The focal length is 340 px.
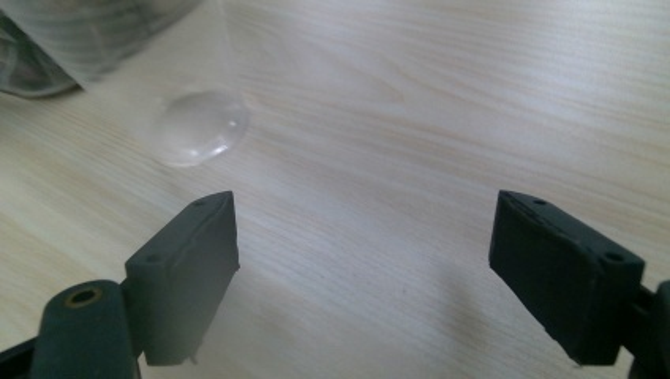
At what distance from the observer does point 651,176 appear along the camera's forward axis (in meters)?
0.148

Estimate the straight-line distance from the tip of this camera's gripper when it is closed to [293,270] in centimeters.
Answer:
4.1

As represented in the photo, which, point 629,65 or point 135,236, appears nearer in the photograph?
point 135,236

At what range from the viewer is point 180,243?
70 millimetres

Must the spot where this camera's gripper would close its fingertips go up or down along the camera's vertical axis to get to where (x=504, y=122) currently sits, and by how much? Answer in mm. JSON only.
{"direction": "up", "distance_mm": 39}

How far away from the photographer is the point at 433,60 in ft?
0.628

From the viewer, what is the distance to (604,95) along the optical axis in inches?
6.80

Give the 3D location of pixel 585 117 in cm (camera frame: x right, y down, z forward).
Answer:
(12.2, -3.5, 16.6)

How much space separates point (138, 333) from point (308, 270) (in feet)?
0.240

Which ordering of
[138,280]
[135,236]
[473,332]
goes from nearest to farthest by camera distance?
[138,280], [473,332], [135,236]

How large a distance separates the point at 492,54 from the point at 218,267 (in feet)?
0.600

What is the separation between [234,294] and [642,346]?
11.5 cm

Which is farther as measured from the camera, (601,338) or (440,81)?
(440,81)

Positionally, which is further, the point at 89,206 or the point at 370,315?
the point at 89,206

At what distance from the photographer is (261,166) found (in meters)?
0.159

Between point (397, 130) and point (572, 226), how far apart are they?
0.334 ft

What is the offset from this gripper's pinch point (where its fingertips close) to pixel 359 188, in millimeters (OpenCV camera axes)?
(2, -7, 38)

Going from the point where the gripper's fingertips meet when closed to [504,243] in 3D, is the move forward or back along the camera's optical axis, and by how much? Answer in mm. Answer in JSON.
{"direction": "back", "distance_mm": 22}

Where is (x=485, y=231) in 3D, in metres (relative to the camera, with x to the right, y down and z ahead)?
(0.061, 0.017, 0.138)

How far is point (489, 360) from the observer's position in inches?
4.47

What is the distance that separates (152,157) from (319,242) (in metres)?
0.093

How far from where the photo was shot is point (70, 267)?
0.136 m

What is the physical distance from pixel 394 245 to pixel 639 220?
0.326 feet

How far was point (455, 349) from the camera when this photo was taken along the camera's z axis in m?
0.116

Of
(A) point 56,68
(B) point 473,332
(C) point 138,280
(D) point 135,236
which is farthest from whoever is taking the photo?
(A) point 56,68

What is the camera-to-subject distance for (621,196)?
14.3 cm

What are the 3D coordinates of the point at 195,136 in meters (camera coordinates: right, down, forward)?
(-0.068, -0.025, 0.166)
